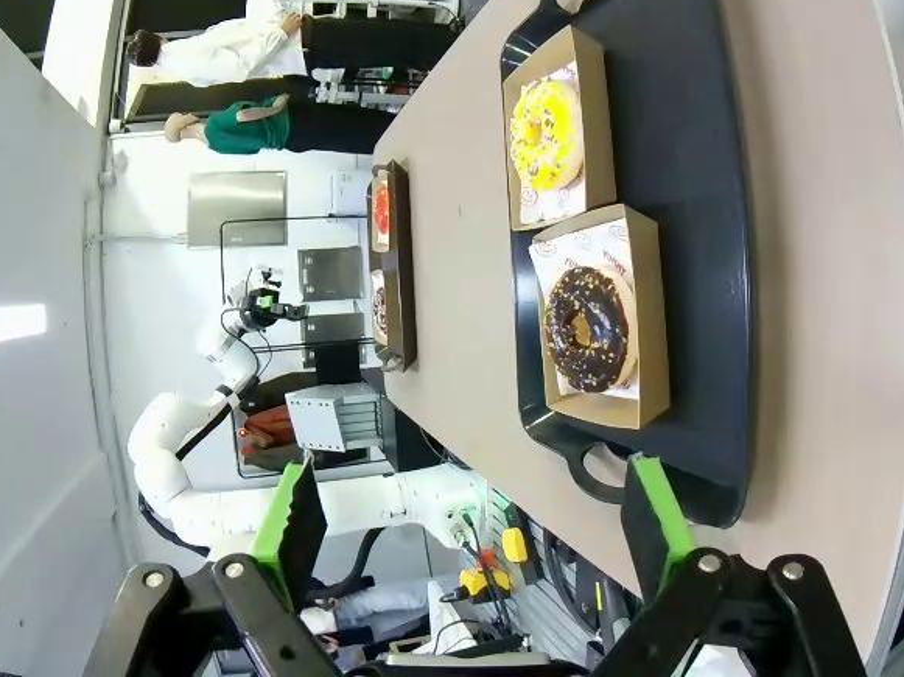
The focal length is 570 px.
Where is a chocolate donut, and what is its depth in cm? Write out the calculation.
Pixel: (587, 327)
Edges: (584, 266), (595, 391)
Size in pixels = sqrt((595 - 584)**2 + (391 - 266)**2) = 125 px
True size ~ 9.0 cm
Depth = focal length * true size / size in pixels = 570 * 9.0 / 125 = 41.0 cm
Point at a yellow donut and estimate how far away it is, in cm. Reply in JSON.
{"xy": [545, 147], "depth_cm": 42.8}
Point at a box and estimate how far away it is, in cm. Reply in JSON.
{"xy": [570, 45], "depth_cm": 38.6}
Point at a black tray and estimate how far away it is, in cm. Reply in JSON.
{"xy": [655, 22], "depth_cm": 33.6}
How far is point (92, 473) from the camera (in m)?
3.276
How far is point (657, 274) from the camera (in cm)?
35.8
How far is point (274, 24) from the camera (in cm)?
210.7
